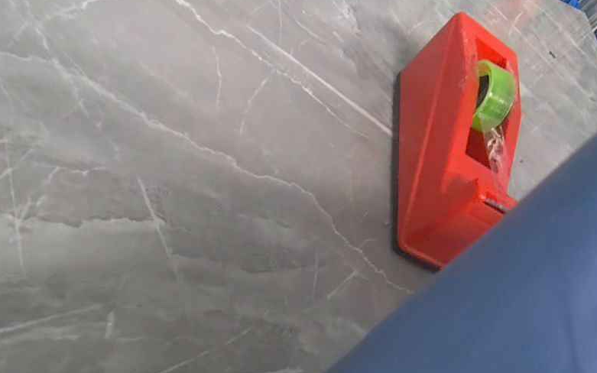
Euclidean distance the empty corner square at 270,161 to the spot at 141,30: Can't see any empty corner square
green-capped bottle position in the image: Green-capped bottle not found
